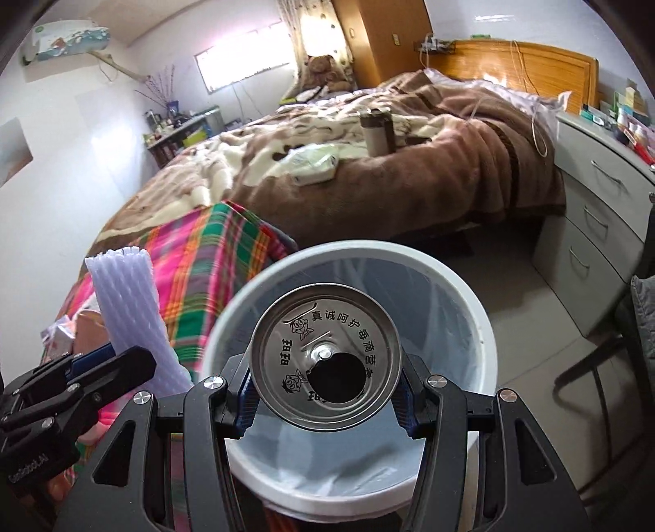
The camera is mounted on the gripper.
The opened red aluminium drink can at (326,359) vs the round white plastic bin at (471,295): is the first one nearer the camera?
yes
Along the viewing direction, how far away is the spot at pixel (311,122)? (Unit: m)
0.71
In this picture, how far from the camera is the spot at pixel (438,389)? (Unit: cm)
7
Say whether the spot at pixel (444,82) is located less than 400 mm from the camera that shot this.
no
